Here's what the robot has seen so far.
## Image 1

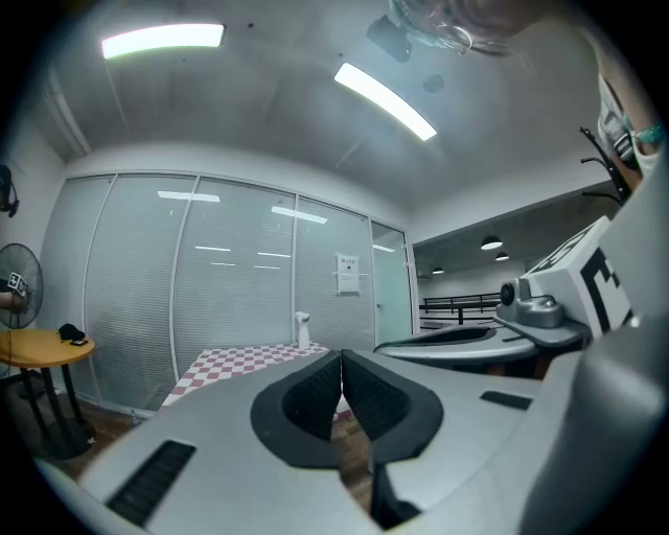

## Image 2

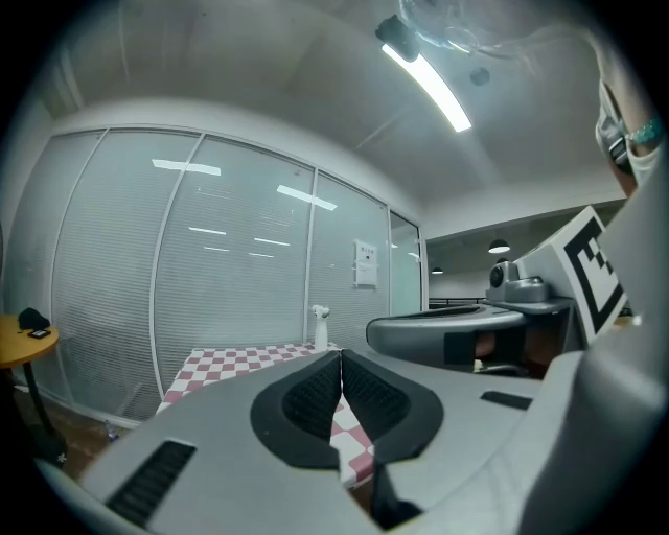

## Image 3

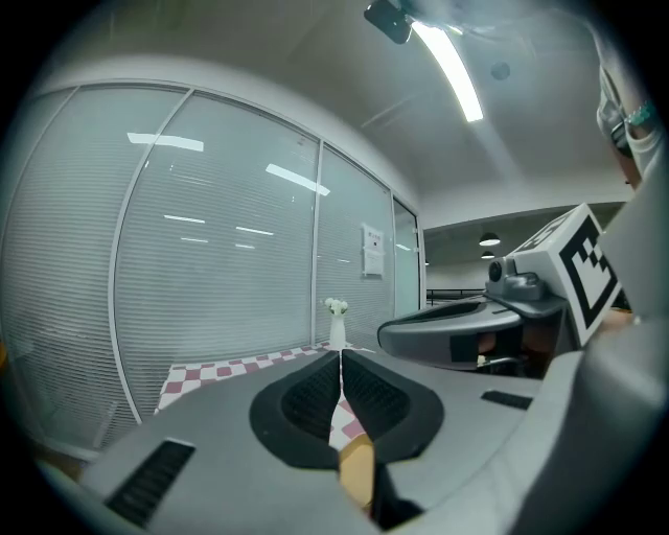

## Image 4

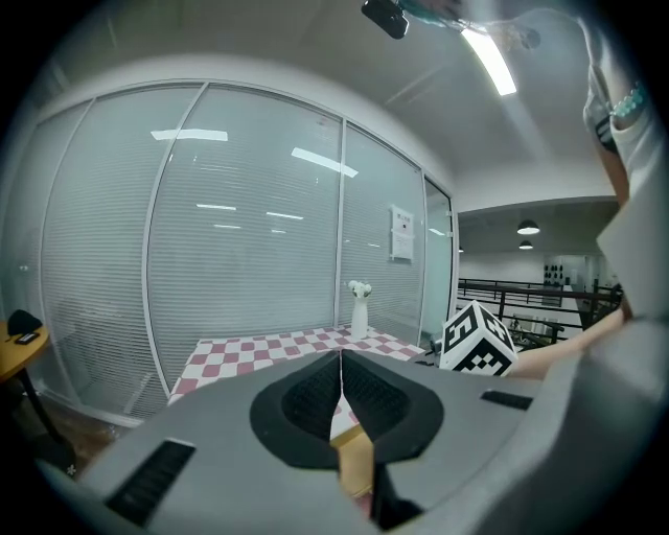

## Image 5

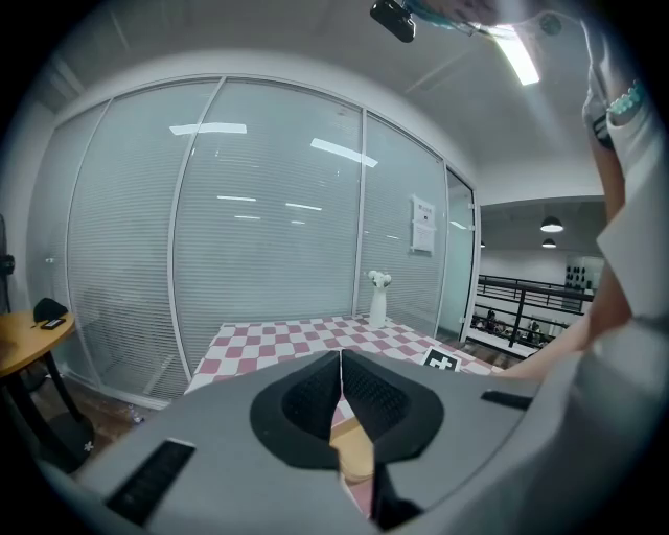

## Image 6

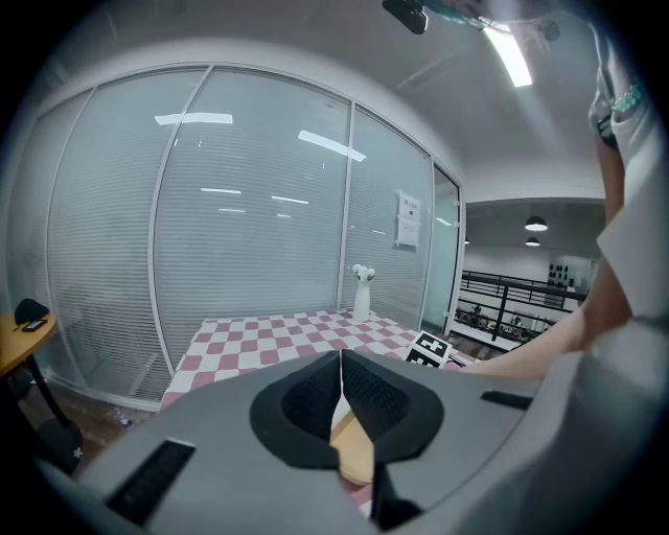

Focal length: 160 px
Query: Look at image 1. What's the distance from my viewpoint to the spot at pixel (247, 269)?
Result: approximately 1.33 meters
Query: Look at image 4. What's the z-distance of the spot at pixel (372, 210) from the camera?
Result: approximately 1.16 meters
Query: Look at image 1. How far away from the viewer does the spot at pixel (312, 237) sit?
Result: approximately 1.71 meters
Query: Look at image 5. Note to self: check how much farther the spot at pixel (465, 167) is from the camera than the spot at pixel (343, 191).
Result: approximately 0.62 meters
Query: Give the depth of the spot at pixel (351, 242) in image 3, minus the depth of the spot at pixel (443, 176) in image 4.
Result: -0.53 meters
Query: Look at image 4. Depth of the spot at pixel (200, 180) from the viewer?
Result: approximately 0.61 meters
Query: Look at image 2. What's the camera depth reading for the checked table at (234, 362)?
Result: approximately 0.69 meters
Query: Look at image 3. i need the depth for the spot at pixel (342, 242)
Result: approximately 1.21 meters
